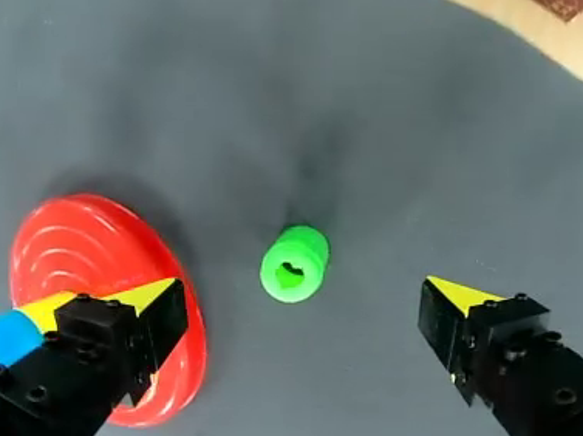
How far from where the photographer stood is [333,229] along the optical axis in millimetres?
175

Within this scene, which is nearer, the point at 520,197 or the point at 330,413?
the point at 520,197

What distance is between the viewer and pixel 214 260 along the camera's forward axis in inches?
7.31

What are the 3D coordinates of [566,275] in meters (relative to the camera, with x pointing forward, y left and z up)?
(0.156, -0.177, -0.047)

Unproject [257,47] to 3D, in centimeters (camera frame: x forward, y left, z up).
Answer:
(17.2, 2.1, 9.9)

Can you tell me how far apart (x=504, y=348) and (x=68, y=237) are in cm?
22.0

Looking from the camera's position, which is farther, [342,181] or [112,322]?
[342,181]

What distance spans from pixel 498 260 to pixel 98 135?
0.877ft

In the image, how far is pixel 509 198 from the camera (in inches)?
6.27

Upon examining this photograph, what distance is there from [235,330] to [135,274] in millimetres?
67

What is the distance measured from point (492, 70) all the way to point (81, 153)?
10.91 inches

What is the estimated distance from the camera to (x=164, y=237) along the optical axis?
0.623 ft

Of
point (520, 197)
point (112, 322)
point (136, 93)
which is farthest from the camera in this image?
point (136, 93)

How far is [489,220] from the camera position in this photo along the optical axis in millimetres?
162

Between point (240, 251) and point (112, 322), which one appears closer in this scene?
point (112, 322)

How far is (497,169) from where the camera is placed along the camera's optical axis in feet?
0.521

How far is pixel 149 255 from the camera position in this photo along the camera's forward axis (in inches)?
7.01

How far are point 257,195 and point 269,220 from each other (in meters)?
0.015

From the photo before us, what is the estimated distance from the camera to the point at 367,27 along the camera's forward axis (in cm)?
16.2

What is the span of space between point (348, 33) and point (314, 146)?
70mm

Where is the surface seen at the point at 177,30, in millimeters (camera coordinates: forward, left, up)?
(178, 77, 119)

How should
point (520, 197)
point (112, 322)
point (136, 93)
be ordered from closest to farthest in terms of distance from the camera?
point (112, 322), point (520, 197), point (136, 93)

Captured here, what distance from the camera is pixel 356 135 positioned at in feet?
0.554
